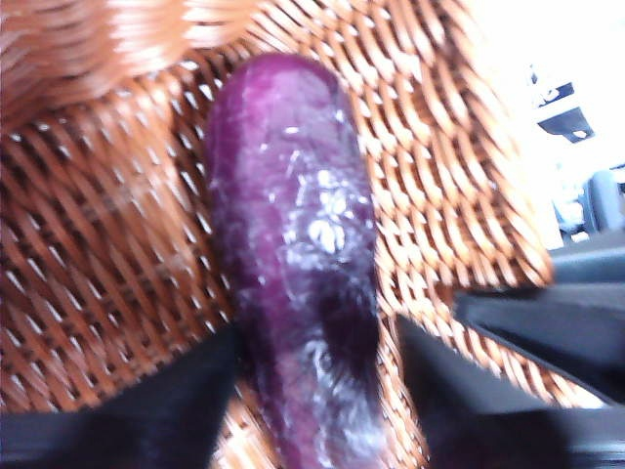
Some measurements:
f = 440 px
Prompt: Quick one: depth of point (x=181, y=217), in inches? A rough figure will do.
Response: 5 in

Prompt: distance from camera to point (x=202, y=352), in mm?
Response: 93 mm

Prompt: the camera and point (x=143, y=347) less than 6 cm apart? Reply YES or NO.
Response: NO

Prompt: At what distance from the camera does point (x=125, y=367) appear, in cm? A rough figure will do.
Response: 13 cm

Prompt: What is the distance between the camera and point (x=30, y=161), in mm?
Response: 119 mm

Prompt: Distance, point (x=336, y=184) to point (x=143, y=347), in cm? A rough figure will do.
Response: 7 cm

